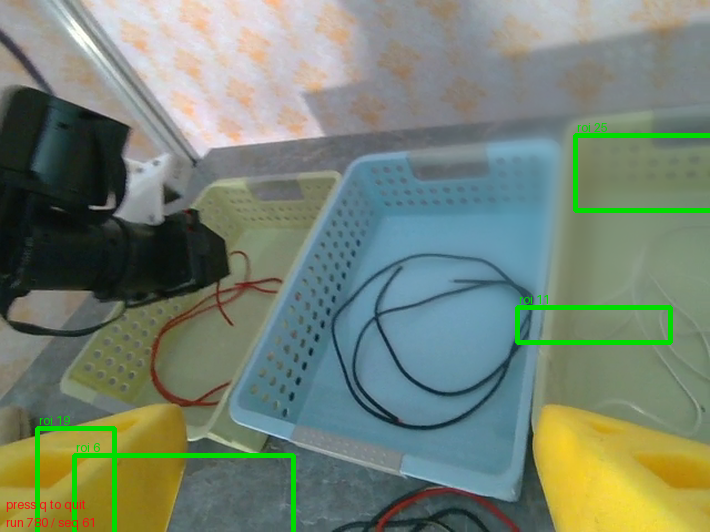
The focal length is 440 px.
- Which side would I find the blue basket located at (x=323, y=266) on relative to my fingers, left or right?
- Left
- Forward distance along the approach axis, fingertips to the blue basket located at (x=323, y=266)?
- Approximately 31.3 cm
